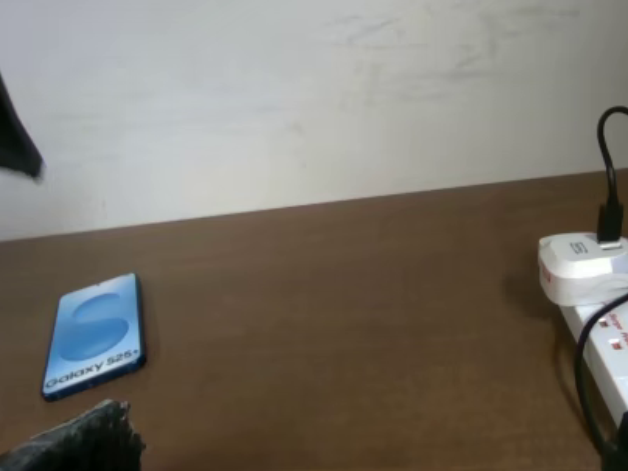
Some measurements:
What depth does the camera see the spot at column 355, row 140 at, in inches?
about 23.4 in
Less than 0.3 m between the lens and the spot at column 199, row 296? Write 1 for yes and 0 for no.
0
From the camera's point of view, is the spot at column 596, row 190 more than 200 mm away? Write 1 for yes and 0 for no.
1
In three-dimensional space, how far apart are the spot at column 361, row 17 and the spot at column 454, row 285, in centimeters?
about 30.1 cm
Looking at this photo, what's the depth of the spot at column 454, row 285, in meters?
about 0.423 m
